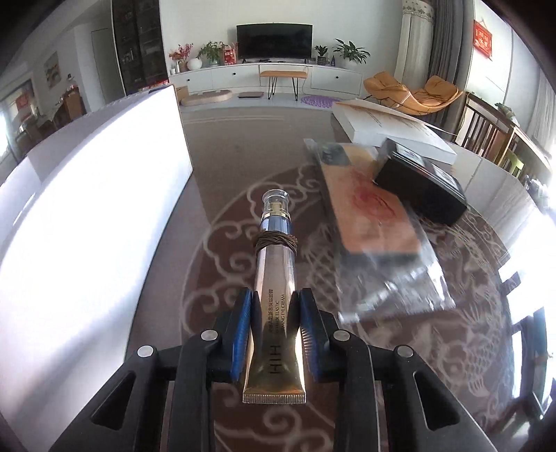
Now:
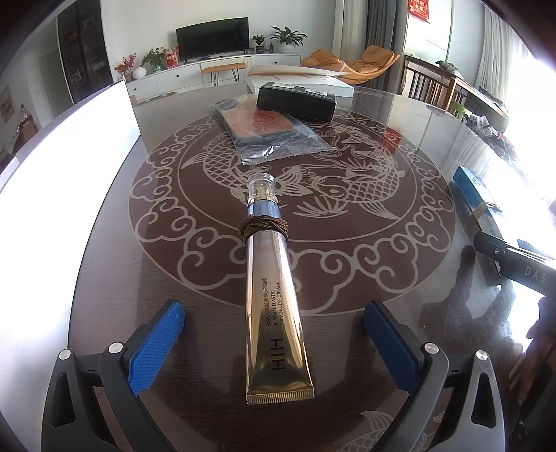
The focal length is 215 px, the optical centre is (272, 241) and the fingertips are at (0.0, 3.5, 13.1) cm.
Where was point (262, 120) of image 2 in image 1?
[380, 214]
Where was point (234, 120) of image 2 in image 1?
[339, 197]
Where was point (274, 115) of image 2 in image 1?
[393, 205]
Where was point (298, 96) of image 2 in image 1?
[434, 188]
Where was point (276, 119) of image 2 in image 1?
[397, 218]
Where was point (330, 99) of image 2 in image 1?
[463, 199]
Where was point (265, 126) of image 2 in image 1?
[386, 235]
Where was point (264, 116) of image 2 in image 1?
[381, 203]
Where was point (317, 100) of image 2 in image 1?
[452, 199]
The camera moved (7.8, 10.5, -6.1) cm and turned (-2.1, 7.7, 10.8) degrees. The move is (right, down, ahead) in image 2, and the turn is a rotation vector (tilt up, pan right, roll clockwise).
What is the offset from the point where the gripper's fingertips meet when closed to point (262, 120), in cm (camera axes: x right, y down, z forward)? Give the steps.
Match in image 1: (380, 214)
Lens distortion: too large to triangulate
Depth by eye ≈ 22.9 cm
Right of the camera ≈ -1.2 cm
Down from the camera ≈ -14.7 cm
From the fingertips = (right, down, depth) - fingertips = (-1.2, -14.7, 22.9) - (0.0, 3.5, 13.1) = (-1.2, -18.2, 9.8) cm
Between the fingers? no
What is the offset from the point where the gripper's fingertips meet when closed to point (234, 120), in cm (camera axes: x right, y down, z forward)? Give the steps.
Match in image 1: (339, 197)
Lens distortion: too large to triangulate
Depth by eye ≈ 22.9 cm
Right of the camera ≈ -4.7 cm
Down from the camera ≈ -14.9 cm
From the fingertips = (right, down, depth) - fingertips = (-4.7, -14.9, 22.9) - (0.0, 3.5, 13.1) = (-4.7, -18.4, 9.8) cm
Between the fingers? no
